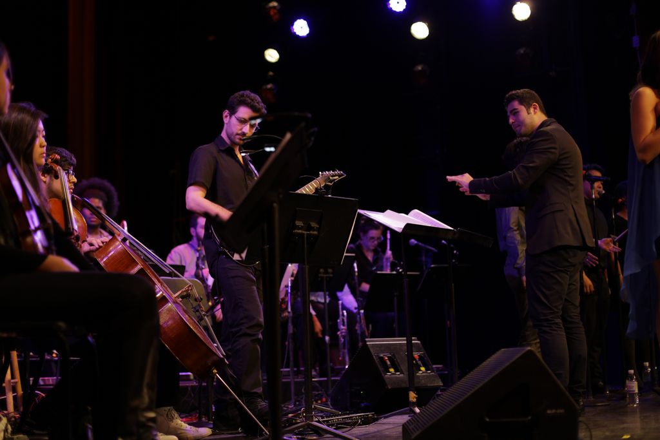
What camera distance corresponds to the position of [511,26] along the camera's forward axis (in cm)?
818

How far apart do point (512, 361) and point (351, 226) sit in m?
1.36

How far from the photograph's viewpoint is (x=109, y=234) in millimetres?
6379

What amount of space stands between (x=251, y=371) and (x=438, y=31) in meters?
5.88

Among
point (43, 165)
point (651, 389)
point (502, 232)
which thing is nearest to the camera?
point (43, 165)

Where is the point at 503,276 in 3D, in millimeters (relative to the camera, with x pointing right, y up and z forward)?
(2056, -671, 7977)

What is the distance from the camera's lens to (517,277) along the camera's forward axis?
21.3 ft

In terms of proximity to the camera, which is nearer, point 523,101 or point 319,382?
point 523,101

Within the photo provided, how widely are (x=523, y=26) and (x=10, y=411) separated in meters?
6.66

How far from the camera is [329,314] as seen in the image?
27.6ft

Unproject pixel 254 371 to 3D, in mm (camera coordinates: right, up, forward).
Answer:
(-462, -924, 4109)

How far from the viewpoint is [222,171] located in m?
4.30

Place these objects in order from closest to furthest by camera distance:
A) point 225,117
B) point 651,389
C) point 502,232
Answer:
point 225,117 → point 651,389 → point 502,232

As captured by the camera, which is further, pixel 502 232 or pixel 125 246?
pixel 502 232

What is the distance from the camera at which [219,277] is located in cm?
421

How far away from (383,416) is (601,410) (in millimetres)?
1522

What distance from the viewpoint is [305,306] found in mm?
3482

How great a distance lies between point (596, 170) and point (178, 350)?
431 cm

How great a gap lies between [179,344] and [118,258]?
2.10 feet

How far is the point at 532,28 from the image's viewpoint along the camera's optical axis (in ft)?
26.1

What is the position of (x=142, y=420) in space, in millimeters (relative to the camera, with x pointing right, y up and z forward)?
(-585, -626, 2098)

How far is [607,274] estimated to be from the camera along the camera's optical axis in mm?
6496

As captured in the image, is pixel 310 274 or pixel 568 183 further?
pixel 310 274
